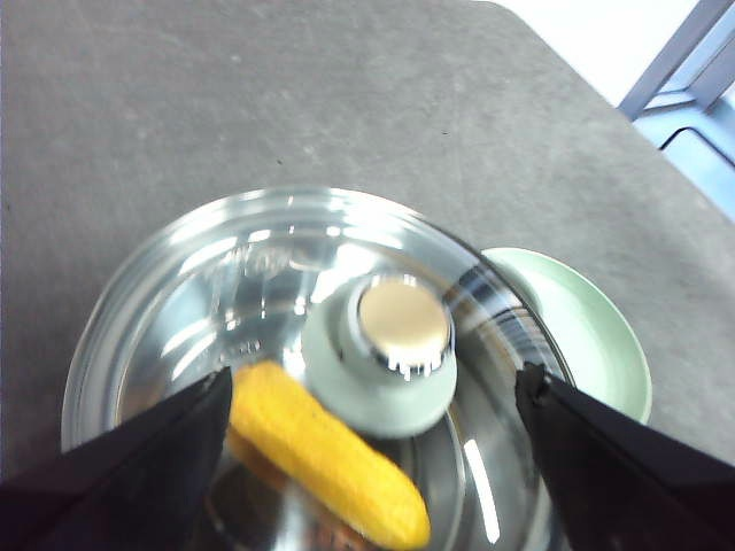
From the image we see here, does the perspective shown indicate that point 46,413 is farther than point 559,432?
Yes

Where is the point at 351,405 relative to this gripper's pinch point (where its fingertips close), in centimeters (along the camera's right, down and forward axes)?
(-1.0, 2.6, 8.0)

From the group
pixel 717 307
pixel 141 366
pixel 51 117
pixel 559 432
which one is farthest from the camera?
pixel 717 307

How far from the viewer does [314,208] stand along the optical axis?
0.302m

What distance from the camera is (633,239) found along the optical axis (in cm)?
64.2

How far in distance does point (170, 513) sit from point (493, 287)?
0.794ft

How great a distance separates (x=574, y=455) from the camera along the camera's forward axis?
10.2 cm

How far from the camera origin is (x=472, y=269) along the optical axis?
31.5 centimetres

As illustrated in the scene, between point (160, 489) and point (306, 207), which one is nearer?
point (160, 489)

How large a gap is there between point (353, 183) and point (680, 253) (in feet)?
1.402

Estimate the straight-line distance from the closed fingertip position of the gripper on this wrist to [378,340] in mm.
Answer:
71

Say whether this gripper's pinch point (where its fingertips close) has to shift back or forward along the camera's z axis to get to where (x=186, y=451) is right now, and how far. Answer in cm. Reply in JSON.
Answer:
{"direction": "back", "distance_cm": 3.0}

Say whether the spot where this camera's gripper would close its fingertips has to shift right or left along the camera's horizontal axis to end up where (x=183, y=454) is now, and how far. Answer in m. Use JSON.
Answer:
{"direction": "left", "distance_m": 0.037}

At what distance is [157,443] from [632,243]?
0.650 m

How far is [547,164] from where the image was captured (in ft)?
2.233

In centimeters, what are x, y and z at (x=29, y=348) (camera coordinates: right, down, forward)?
(-22.6, 4.7, 34.2)

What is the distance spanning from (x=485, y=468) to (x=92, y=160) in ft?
1.309

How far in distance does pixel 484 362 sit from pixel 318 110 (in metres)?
0.388

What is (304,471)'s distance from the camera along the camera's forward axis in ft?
0.854

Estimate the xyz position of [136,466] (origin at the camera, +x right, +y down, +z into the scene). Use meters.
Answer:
(-0.040, 0.031, 0.086)

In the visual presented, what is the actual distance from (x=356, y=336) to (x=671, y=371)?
45.0 cm

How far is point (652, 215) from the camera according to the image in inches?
27.12

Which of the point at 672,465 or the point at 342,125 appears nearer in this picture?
the point at 672,465

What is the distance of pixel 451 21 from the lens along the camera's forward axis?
844mm

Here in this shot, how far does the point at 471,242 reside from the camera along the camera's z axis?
54.5 centimetres

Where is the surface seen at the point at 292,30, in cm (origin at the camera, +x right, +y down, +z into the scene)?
(-10.7, -31.6, 67.2)

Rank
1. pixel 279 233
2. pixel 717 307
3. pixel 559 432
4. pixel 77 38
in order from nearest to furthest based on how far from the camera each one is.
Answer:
pixel 559 432
pixel 279 233
pixel 77 38
pixel 717 307
